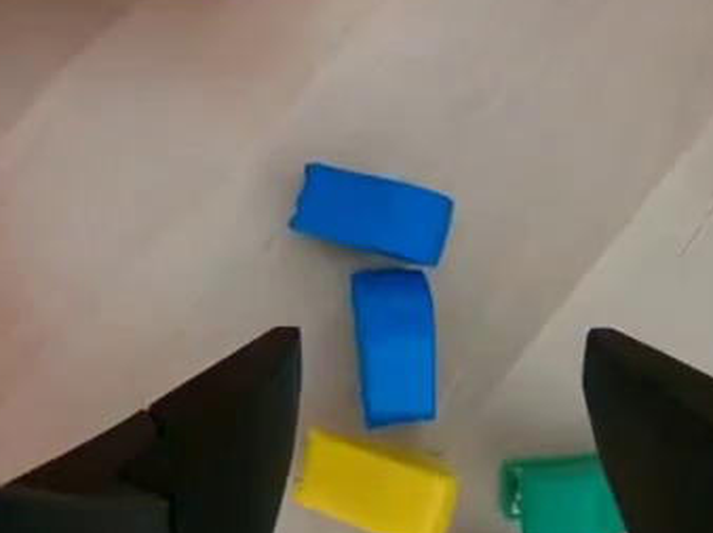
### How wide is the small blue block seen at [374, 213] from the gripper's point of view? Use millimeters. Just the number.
18

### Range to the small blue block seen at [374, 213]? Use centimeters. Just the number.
16.6

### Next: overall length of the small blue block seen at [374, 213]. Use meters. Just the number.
0.038

